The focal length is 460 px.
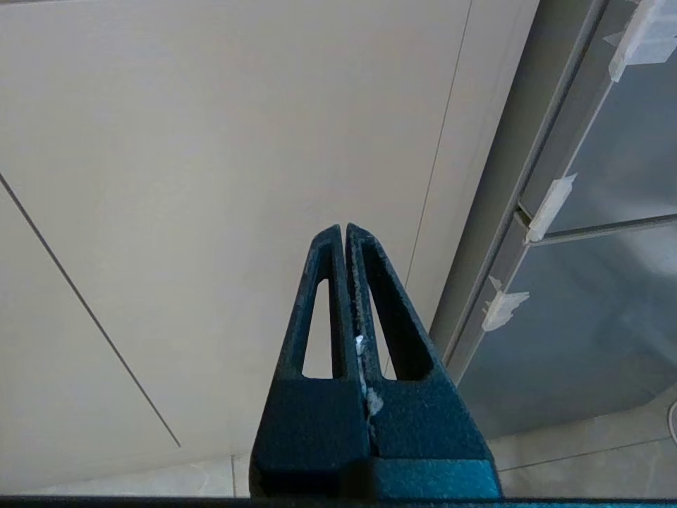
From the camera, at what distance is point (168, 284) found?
22.78 inches

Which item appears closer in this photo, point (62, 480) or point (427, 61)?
point (427, 61)

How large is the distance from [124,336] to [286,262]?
0.868 feet

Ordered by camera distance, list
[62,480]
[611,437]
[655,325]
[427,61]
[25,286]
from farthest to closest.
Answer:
[611,437]
[62,480]
[655,325]
[25,286]
[427,61]

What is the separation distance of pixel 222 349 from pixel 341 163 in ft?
1.267

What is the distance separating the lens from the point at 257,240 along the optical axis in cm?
55.7

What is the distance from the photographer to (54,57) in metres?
0.348

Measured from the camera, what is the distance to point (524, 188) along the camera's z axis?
21.44 inches

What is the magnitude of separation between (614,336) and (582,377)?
159 mm

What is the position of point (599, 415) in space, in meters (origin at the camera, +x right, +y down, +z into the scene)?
(0.644, 0.401, 1.187)

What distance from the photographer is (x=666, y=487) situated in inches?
43.42

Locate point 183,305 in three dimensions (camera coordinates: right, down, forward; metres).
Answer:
(-0.214, 0.069, 0.618)

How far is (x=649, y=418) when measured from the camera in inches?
48.05

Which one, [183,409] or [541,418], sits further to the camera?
[541,418]

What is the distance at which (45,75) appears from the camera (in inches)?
14.00

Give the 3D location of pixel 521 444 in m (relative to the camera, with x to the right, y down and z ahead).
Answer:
(0.445, 0.467, 1.155)

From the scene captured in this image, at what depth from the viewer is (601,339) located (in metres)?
0.810

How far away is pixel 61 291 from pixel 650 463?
1317 mm

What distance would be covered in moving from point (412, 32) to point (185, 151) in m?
0.236

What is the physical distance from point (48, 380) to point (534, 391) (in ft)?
2.888

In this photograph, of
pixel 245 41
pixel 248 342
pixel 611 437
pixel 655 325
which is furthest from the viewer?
pixel 611 437

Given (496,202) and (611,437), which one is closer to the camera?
(496,202)

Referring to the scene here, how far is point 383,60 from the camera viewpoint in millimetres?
424
